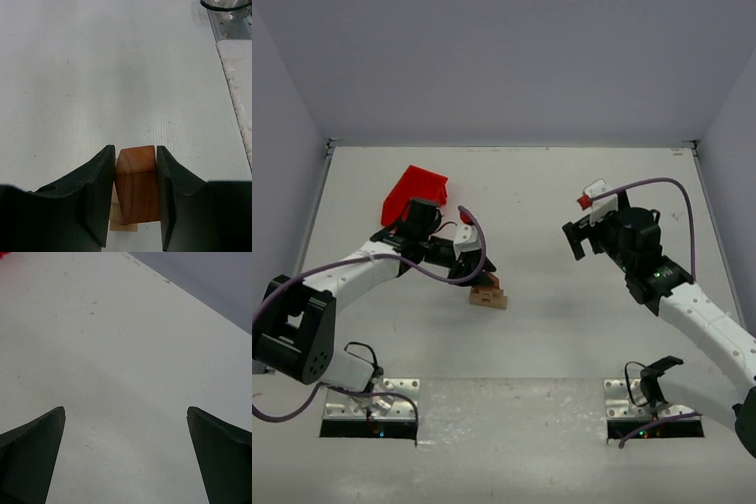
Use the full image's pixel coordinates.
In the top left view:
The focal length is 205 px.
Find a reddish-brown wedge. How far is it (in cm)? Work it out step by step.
Pixel: (136, 181)
Opposite edges: (133, 147), (139, 222)
Size in the image = √((139 − 133)² + (222 − 147)²) = 75 px
Actual size ≈ 5.5 cm
Distance = focal length × actual size ÷ size in the image = 205 × 5.5 ÷ 75 = 15.0 cm
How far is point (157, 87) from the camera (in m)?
0.344
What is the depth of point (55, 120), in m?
0.300
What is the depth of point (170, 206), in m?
0.077
